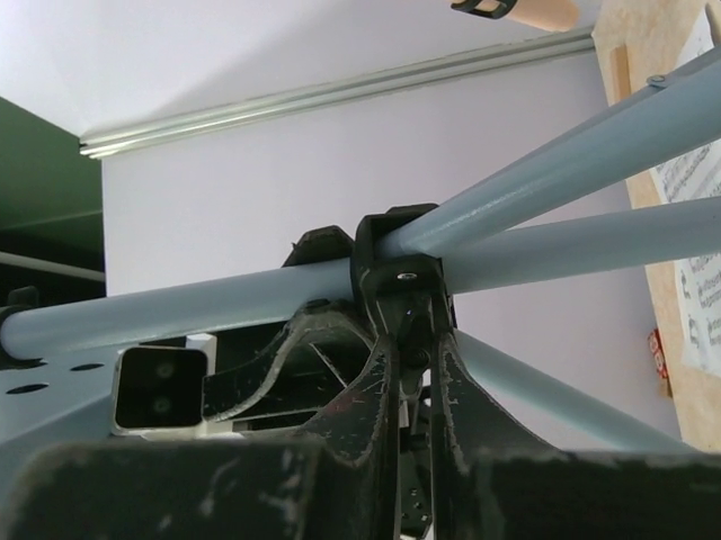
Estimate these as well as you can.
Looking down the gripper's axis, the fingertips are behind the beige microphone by 356 millimeters.
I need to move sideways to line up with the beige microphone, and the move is 107 millimeters to the right.
